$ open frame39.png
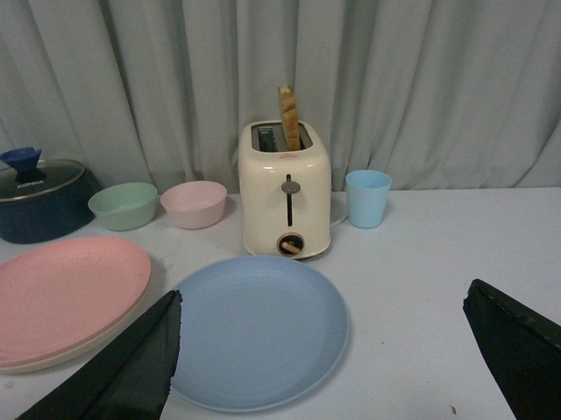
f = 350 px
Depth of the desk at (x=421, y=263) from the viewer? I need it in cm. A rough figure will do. 52 cm.
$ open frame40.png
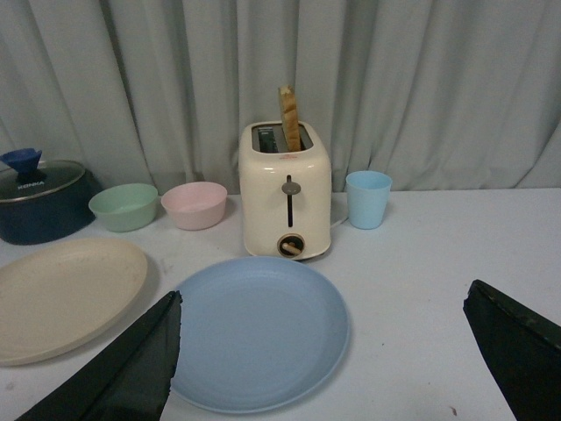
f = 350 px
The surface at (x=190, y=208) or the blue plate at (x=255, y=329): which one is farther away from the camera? That would be the surface at (x=190, y=208).
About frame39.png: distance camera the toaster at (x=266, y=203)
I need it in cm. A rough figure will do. Roughly 47 cm from the viewpoint.
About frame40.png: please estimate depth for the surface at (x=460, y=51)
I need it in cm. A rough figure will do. Roughly 57 cm from the viewpoint.
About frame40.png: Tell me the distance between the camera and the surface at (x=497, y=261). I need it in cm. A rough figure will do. It's about 53 cm away.
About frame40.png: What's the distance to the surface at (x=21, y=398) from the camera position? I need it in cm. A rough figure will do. Looks like 35 cm.
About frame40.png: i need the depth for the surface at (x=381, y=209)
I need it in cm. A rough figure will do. 59 cm or so.
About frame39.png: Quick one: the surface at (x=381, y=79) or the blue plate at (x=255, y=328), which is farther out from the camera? The surface at (x=381, y=79) is further.
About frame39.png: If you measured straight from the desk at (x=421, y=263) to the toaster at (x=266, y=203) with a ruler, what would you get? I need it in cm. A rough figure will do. Around 25 cm.
